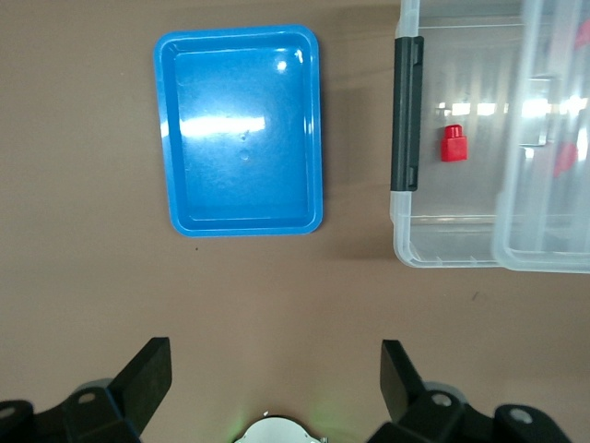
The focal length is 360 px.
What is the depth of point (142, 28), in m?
0.58
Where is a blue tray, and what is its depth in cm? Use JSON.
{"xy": [238, 89], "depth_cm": 59.7}
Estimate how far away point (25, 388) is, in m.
0.74
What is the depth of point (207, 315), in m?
0.69
